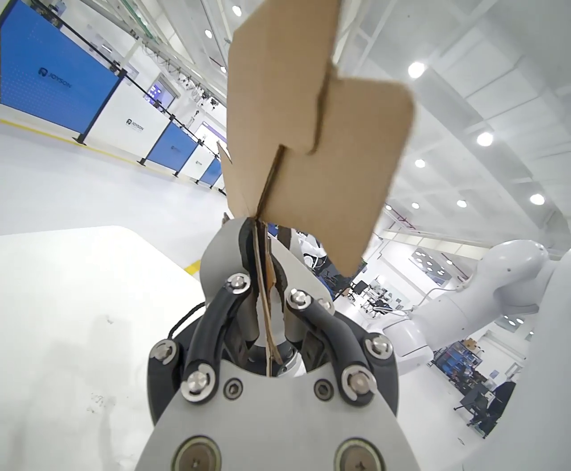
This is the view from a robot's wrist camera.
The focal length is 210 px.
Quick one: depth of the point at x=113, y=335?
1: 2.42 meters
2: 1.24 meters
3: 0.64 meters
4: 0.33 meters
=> 4
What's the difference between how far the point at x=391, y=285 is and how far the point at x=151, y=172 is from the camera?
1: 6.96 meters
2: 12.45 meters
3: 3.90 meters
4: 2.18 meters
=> 4
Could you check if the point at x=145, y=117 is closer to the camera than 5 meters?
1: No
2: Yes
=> 2
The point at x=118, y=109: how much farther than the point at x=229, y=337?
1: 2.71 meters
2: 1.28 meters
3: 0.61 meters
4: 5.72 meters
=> 1
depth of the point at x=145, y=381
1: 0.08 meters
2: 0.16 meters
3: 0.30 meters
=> 3
